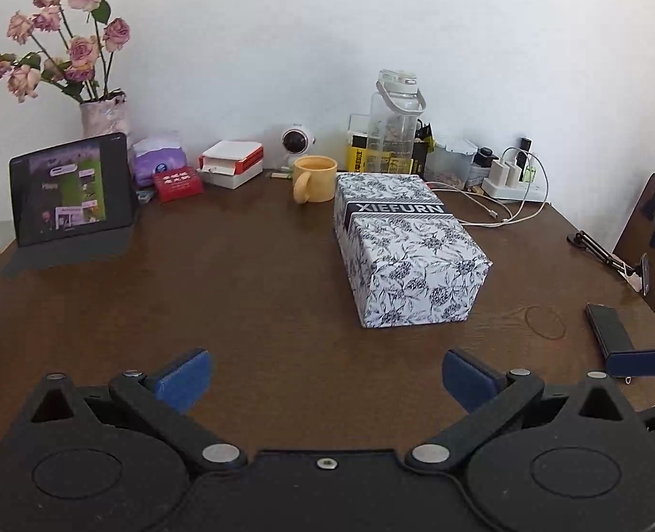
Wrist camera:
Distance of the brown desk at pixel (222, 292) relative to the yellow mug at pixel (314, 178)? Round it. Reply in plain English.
The real-world distance between the yellow mug at pixel (314, 178) and the brown desk at pixel (222, 292) is approximately 33 cm.
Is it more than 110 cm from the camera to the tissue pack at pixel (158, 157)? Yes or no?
No.
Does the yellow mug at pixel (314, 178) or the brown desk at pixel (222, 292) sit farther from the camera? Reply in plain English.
Ranking the yellow mug at pixel (314, 178) and the brown desk at pixel (222, 292) by depth, the farther comes out as the yellow mug.
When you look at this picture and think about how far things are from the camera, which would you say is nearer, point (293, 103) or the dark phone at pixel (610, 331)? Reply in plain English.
Of point (293, 103) and the dark phone at pixel (610, 331), the one in front from the camera's view is the dark phone at pixel (610, 331).
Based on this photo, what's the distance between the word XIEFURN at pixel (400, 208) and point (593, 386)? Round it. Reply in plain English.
The direct distance between the word XIEFURN at pixel (400, 208) and point (593, 386) works out to 46 cm.
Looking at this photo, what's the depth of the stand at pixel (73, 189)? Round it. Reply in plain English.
The scene depth at the stand at pixel (73, 189) is 57 cm.
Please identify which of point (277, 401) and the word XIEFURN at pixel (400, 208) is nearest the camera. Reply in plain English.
Checking point (277, 401) against the word XIEFURN at pixel (400, 208), the one with less depth is point (277, 401).
